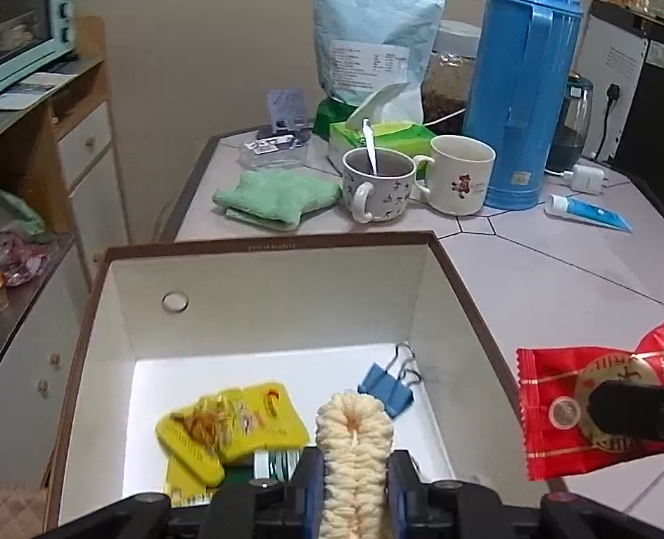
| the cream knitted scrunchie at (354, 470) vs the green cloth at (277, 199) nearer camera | cream knitted scrunchie |
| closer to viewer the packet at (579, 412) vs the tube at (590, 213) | packet |
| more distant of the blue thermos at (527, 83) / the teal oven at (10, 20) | teal oven |
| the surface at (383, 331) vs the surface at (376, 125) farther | surface at (376, 125) |
